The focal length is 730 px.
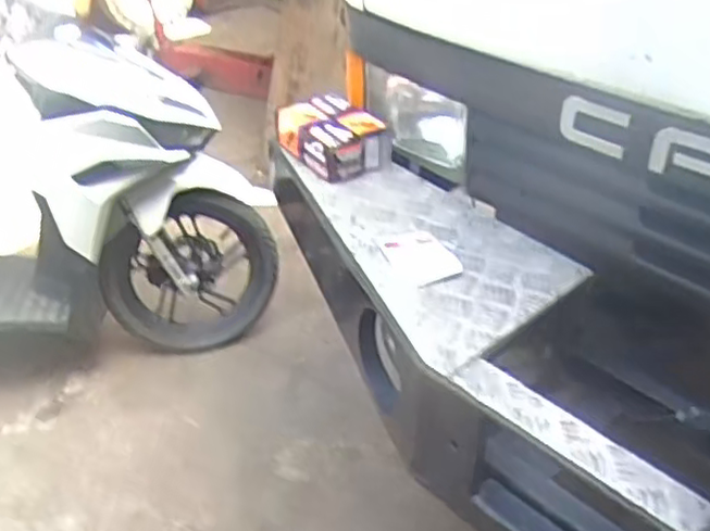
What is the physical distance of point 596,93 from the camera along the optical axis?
3.123ft

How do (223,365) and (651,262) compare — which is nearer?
(651,262)

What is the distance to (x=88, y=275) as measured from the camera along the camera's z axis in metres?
1.683

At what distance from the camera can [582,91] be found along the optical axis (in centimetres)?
98.2

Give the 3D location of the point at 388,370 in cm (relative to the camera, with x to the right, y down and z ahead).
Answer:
(4.7, 14.7, 103.2)

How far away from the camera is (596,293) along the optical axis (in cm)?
118.9

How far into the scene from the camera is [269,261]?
73.81 inches

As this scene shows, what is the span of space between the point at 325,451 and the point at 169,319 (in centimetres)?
52.9

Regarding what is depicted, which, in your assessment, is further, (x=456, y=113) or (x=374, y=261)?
(x=456, y=113)

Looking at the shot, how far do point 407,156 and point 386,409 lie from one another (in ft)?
1.539

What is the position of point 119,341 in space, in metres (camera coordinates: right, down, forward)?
(-0.591, 0.190, 1.836)

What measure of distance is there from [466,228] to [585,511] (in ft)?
1.426

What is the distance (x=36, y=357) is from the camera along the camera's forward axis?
1.782m

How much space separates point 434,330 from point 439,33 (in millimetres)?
422

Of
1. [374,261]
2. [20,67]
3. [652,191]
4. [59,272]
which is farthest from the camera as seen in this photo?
[59,272]

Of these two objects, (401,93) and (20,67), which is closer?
(401,93)

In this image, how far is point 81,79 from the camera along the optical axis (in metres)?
1.476

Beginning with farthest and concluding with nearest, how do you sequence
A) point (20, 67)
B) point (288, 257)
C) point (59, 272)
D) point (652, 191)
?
point (288, 257)
point (59, 272)
point (20, 67)
point (652, 191)

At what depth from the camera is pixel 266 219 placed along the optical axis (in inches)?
77.61

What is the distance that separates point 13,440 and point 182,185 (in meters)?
0.695

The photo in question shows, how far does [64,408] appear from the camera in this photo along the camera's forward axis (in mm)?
1739

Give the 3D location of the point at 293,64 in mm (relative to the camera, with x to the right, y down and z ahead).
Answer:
(-202, -655, 2370)

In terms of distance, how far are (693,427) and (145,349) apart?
132.1 centimetres
